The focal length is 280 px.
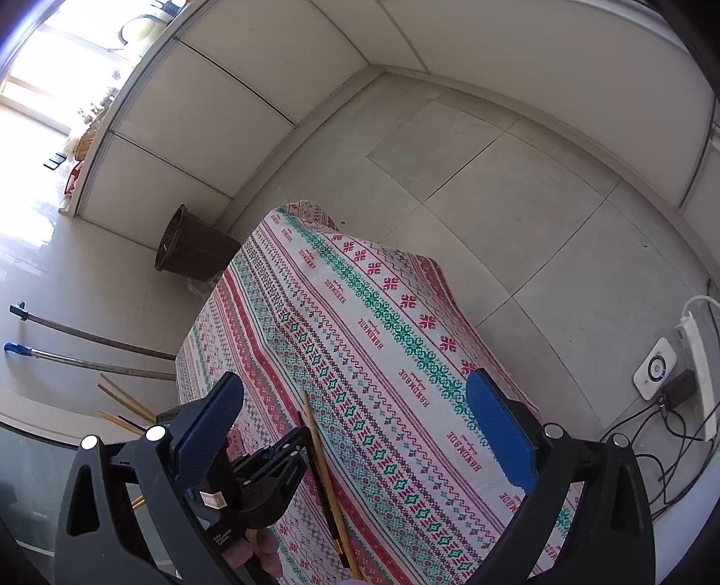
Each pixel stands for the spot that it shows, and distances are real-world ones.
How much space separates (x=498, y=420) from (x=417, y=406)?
0.15 metres

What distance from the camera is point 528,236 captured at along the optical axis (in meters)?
0.44

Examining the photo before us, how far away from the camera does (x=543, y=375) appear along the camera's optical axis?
0.37 meters

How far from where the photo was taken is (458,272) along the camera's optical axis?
510 millimetres

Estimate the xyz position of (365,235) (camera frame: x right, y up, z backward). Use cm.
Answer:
(2.6, 15.5, -68.0)

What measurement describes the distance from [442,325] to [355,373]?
0.10 m

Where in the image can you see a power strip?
[700,374]

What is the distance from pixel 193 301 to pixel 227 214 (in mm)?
406

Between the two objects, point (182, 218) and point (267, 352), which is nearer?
point (267, 352)

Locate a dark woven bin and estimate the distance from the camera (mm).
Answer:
(194,252), 856 mm

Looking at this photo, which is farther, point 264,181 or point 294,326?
point 264,181

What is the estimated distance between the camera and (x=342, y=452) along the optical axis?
0.25 metres

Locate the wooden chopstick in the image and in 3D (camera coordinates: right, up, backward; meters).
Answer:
(329, 487), at (-0.027, -0.200, -0.242)

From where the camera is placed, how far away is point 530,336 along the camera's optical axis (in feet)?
1.31

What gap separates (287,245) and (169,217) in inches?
36.49

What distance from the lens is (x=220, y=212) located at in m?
1.06

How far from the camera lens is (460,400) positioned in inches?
7.89

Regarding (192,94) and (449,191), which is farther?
(192,94)

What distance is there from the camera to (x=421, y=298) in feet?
0.88

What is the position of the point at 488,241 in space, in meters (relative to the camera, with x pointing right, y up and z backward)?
(0.258, 0.108, -0.488)
